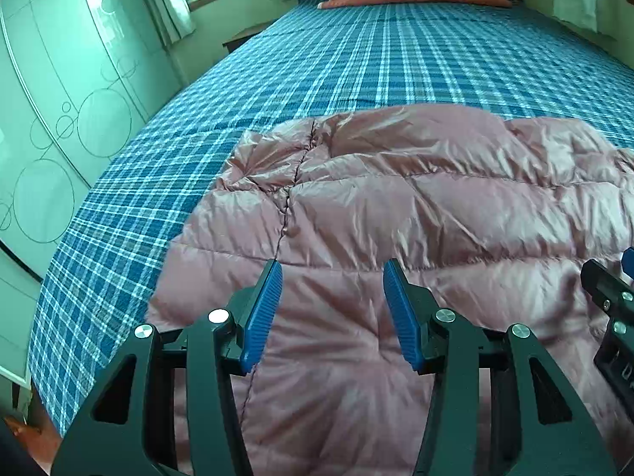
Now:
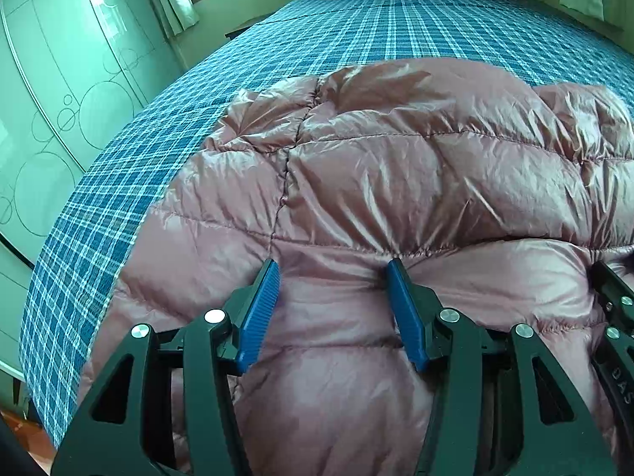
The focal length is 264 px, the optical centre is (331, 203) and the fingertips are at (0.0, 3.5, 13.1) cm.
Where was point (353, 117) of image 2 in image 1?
[344, 160]
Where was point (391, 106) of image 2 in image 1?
[377, 150]
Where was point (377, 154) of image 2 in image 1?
[364, 189]
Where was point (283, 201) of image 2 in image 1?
[284, 232]
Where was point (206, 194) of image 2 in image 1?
[218, 229]
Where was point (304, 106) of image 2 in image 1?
[301, 149]
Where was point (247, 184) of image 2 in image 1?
[253, 218]
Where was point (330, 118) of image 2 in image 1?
[325, 161]
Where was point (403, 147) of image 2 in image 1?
[386, 185]
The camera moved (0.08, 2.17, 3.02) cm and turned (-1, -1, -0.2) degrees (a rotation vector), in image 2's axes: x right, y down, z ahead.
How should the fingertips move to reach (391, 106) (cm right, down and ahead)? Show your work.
Match in image 1: (377, 150)
Lens distortion: too large to triangulate
Depth by eye ≈ 16.4 cm
Right of the camera ≈ 4.0 cm
Down from the camera ≈ -6.4 cm
Offset = (right, down, depth) - fingertips = (4.0, -6.4, 16.4) - (0.0, 3.5, 13.1) = (4.0, -9.9, 3.3) cm
Between the fingers? no
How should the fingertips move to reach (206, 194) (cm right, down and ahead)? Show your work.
Match in image 1: (218, 229)
Lens distortion: too large to triangulate
Depth by eye ≈ 14.4 cm
Right of the camera ≈ -7.4 cm
Down from the camera ≈ -0.5 cm
Offset = (right, down, depth) - fingertips = (-7.4, -0.5, 14.4) - (0.0, 3.5, 13.1) = (-7.4, -4.0, 1.3) cm
Between the fingers? no
